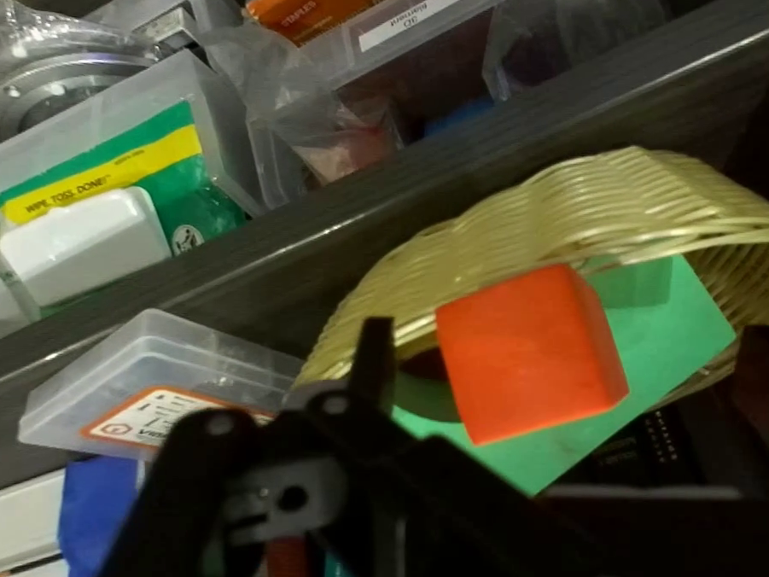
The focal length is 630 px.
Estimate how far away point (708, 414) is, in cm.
33.0
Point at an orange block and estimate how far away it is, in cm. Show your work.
Location: (530, 352)
Edge pixels: (504, 281), (552, 425)
Apparent span = √((552 - 504)² + (425 - 281)²) = 152 px
Actual span ≈ 3.7 cm
Distance = focal length · actual span / apparent span = 630 · 3.7 / 152 = 15.3 cm
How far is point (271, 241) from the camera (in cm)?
26.3
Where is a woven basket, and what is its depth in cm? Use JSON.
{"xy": [628, 206], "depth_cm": 20.7}
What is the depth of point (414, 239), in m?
0.26
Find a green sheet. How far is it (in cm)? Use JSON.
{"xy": [670, 327], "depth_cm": 23.3}
